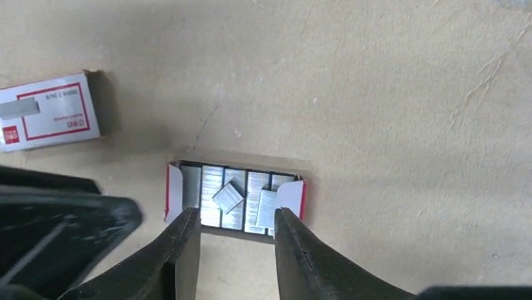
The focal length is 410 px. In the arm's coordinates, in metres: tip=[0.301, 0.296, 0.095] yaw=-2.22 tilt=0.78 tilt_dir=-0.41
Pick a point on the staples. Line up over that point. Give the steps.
Staples: pixel (228, 198)
Where the gripper would land: (270, 182)
Offset right in the picture ≈ -0.022 m
Offset up in the picture ≈ -0.009 m
Picture right, in the arm's axes = (cos(yaw), sin(yaw)) = (cos(-2.22), sin(-2.22)) = (-0.605, -0.797)
Picture up, in the arm's axes = (-sin(yaw), cos(yaw)) = (0.797, -0.605)
Move = offset right × picture right + offset up × picture up = -0.022 × (-0.605, -0.797) + (-0.009) × (0.797, -0.605) = (0.006, 0.023) m
New position = tip + move = (0.301, 0.296) + (0.006, 0.023) = (0.307, 0.319) m
Length of the move = √(0.006² + 0.023²) = 0.024 m
Lined up to begin with (within 0.02 m)? 0.024 ≥ 0.02, so no
